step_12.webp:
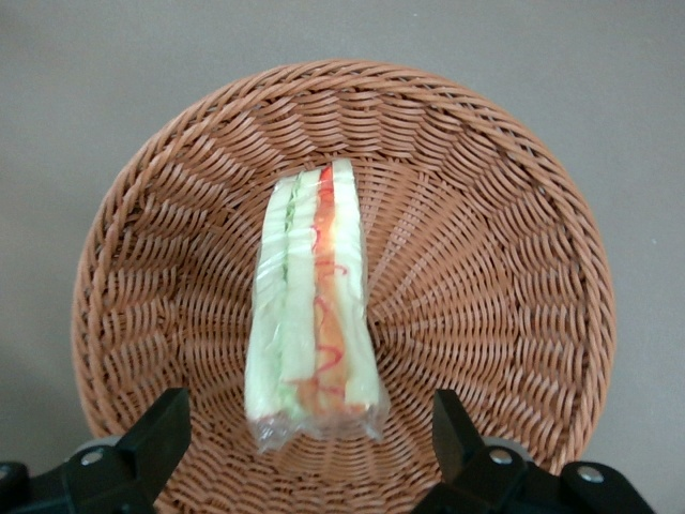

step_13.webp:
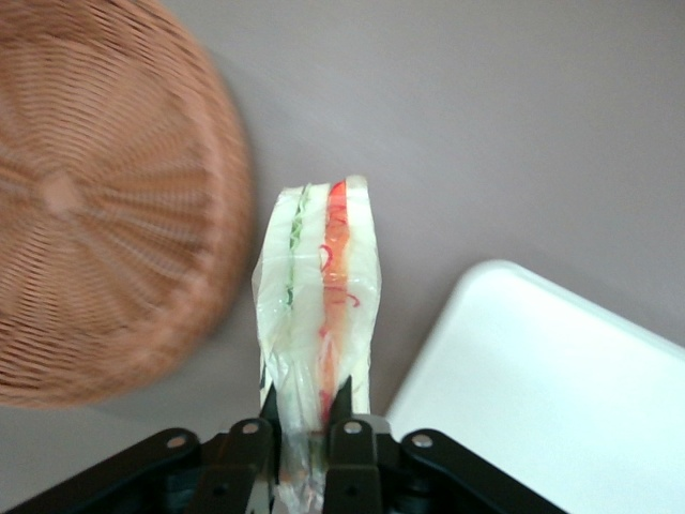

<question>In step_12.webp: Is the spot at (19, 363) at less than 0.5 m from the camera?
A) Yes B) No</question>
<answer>A)</answer>
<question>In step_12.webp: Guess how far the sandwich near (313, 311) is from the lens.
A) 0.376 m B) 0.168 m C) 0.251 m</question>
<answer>B)</answer>
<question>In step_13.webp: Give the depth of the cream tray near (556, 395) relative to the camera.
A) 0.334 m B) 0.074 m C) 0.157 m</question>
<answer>A)</answer>
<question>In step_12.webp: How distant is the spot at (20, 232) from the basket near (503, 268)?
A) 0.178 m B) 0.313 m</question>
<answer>B)</answer>
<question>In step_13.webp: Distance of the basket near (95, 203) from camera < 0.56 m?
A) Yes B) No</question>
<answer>A)</answer>
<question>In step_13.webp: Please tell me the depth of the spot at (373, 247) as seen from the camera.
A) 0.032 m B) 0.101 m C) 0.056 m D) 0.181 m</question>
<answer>D)</answer>
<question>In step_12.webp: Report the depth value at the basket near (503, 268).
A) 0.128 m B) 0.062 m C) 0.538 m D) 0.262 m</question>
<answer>D)</answer>
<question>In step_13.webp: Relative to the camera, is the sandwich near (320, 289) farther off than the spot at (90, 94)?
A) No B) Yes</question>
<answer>A)</answer>
